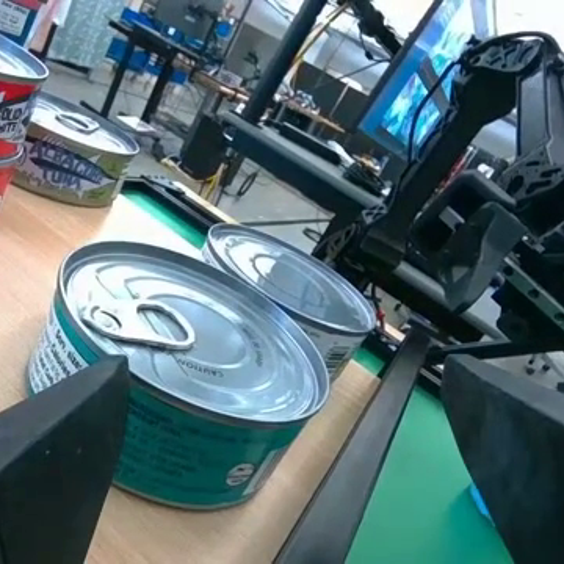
Query: Estimate the left/right move needed to align the gripper with the teal-labelled tin located at (176, 368).
Result: 2.7cm left
Query: What distance along the pointing axis separates the jaws from the teal-labelled tin located at (176, 368)?
Result: about 1.7cm
